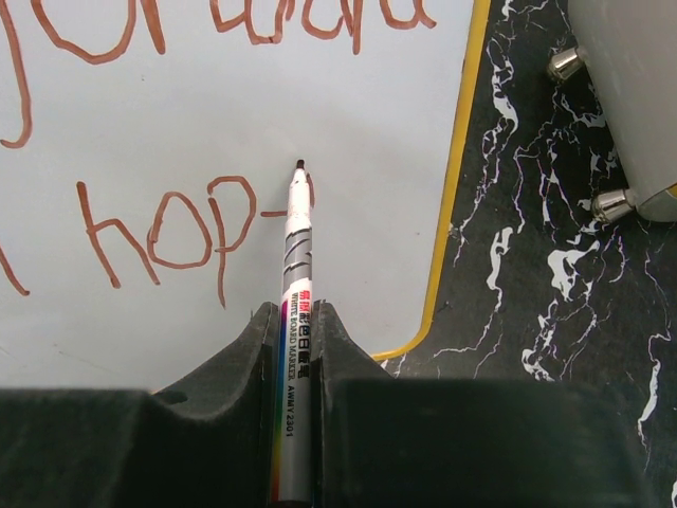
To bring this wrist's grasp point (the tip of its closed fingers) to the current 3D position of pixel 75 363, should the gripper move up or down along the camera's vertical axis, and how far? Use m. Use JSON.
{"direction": "down", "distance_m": 0.039}

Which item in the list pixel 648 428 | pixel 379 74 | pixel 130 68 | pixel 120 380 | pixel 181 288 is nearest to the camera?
pixel 130 68

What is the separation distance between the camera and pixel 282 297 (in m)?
0.142

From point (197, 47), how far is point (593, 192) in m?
0.340

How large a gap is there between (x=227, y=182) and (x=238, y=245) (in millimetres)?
33

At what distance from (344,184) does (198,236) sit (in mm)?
69

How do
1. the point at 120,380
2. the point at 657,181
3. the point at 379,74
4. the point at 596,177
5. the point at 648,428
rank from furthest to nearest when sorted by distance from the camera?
the point at 596,177 → the point at 648,428 → the point at 657,181 → the point at 120,380 → the point at 379,74

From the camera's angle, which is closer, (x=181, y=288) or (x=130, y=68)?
(x=130, y=68)

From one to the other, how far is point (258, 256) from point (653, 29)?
0.255 meters

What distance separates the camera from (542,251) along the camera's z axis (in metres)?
0.358

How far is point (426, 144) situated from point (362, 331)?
0.118 m

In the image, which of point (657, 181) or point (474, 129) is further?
point (474, 129)

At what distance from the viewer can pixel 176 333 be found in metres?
0.237

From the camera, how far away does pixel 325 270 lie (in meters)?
0.232

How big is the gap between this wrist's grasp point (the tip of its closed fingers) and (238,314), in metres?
0.099

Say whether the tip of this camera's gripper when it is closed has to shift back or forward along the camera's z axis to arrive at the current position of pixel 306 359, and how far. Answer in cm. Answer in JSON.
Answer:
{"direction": "back", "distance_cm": 3.0}

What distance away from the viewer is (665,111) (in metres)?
0.265

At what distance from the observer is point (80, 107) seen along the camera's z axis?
15.7 centimetres

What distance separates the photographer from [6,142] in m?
0.159

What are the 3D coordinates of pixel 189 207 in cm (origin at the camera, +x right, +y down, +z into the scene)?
(-6.3, -2.0, 19.3)

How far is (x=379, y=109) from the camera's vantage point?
0.184 metres

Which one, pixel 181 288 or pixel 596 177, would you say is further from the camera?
pixel 596 177

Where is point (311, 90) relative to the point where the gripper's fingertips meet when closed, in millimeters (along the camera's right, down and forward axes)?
(3, -81, 25)

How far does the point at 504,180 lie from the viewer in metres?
0.367

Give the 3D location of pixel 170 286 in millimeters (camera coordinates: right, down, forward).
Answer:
(-81, 16, 217)

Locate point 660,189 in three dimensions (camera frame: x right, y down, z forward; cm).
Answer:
(19.2, -3.8, 27.8)

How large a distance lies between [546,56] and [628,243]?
17.4cm
